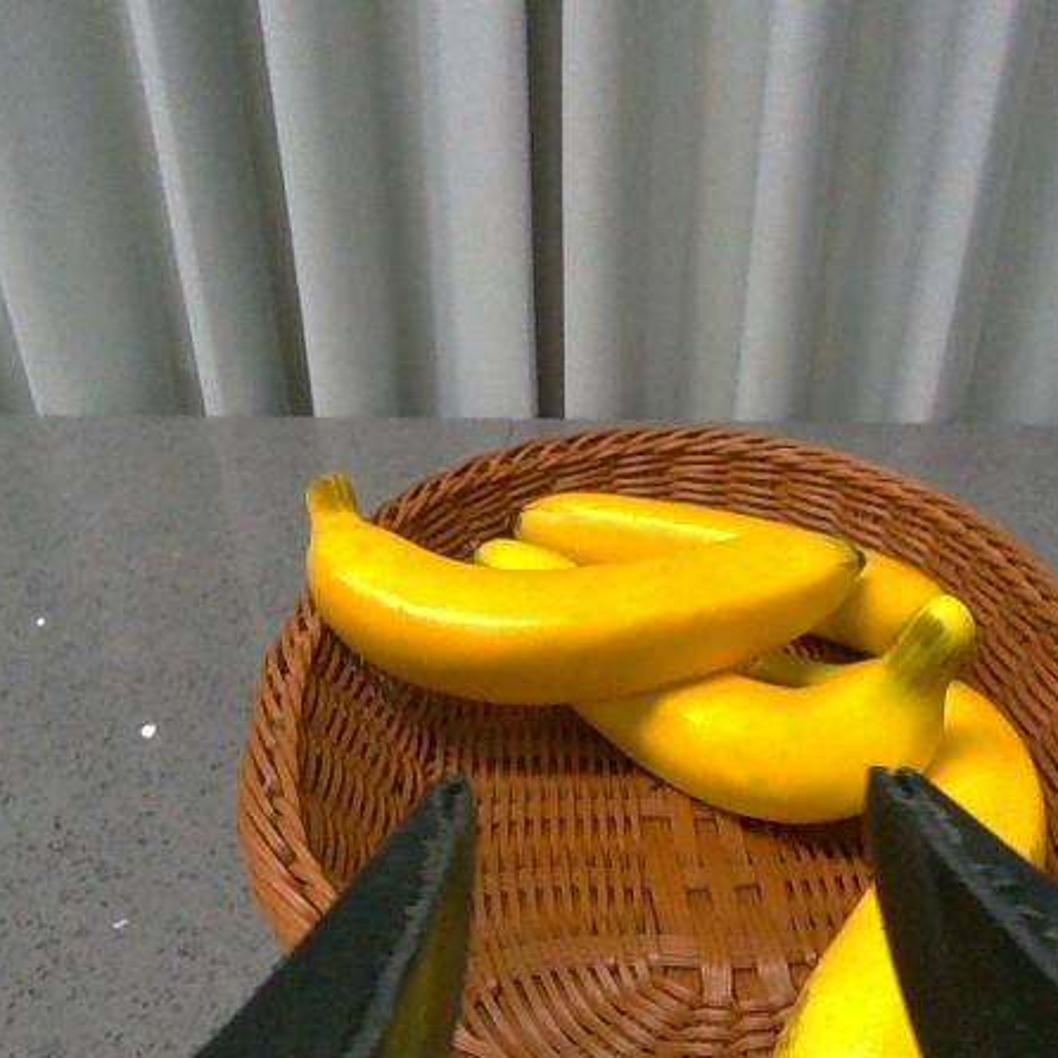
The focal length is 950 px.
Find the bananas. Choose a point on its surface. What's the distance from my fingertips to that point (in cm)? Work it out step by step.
Where the fingertips would meet: pixel (634, 793), depth ≈ 10.0 cm
Bananas: pixel (572, 613), depth ≈ 28.6 cm
Ahead = object depth - fingertip depth = 28.6 - 10.0 = 18.6 cm
Right of the fingertips ≈ -0.4 cm
Down from the fingertips ≈ -1.3 cm
Straight-line distance = √(ahead² + right² + down²) = √(18.6² + (-0.4)² + (-1.3)²) = 18.6 cm
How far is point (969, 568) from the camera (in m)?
0.351
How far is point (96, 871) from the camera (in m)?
0.295
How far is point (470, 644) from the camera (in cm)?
28.2
